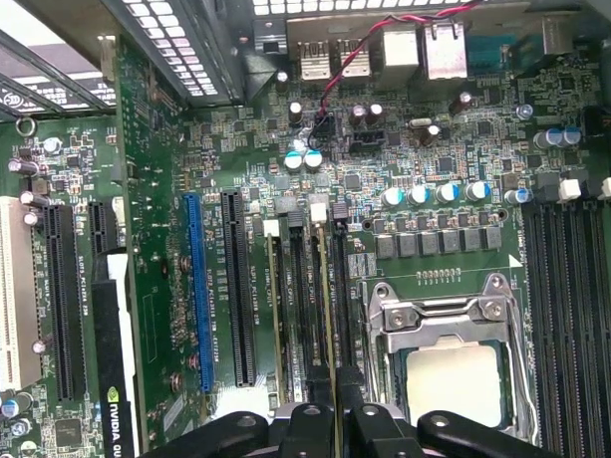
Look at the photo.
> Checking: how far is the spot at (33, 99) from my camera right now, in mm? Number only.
169
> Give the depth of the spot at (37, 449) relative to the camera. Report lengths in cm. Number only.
18.4
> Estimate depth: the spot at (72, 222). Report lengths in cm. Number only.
18.6
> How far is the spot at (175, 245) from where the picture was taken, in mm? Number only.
156
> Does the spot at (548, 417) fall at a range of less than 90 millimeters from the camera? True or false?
false
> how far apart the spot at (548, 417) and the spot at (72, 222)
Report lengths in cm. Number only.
24.6
